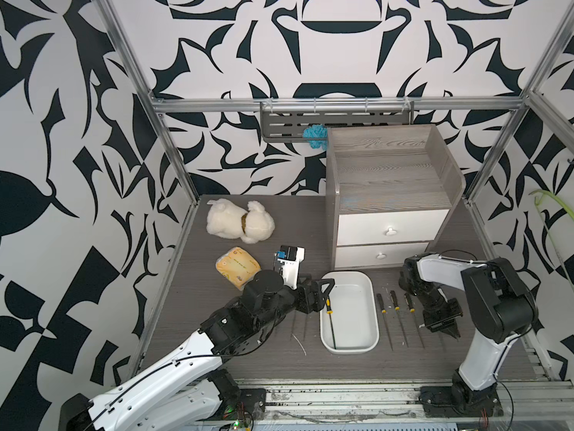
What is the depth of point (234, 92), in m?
0.927
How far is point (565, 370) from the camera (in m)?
0.812
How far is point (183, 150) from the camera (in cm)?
108.7
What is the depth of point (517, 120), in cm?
97.5
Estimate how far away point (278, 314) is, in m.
0.589
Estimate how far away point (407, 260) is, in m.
0.756
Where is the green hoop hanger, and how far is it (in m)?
(540, 193), 0.855 m
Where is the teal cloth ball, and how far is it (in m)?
(317, 135), 0.921 m
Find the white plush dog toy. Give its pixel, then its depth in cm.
(225, 219), 99.9 cm
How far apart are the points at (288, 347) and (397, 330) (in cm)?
33.0
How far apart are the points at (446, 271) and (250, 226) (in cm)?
66.5
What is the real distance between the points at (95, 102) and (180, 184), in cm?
46.2
